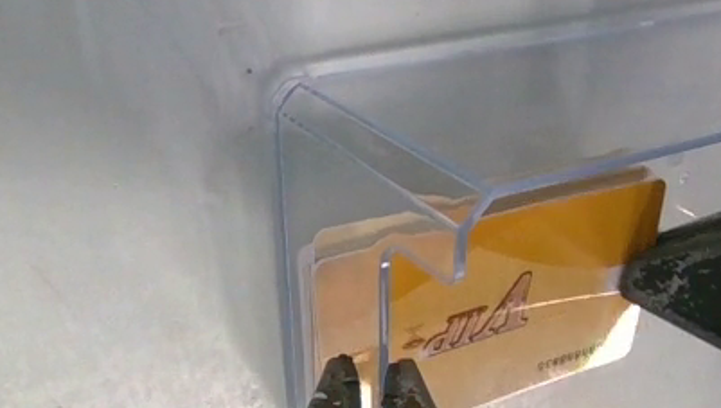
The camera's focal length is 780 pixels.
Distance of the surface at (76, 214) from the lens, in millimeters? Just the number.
137
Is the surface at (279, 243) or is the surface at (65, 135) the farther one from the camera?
surface at (279, 243)
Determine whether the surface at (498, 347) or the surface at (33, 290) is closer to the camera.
surface at (33, 290)
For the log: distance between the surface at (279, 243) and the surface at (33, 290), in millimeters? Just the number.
48
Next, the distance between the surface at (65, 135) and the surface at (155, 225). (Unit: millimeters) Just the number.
24
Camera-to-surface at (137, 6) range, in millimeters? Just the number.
129
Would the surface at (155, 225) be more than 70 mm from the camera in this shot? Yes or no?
yes
